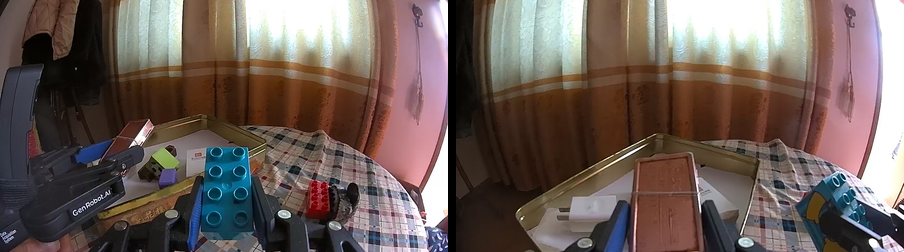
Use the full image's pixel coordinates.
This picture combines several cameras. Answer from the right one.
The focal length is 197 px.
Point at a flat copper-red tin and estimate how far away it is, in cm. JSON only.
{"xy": [665, 209], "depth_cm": 11.1}
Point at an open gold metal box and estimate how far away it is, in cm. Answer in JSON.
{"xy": [593, 174], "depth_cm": 25.1}
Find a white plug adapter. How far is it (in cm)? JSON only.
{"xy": [589, 212], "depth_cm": 16.8}
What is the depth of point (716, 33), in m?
0.576
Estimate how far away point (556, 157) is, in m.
0.938
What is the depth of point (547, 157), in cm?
91.7
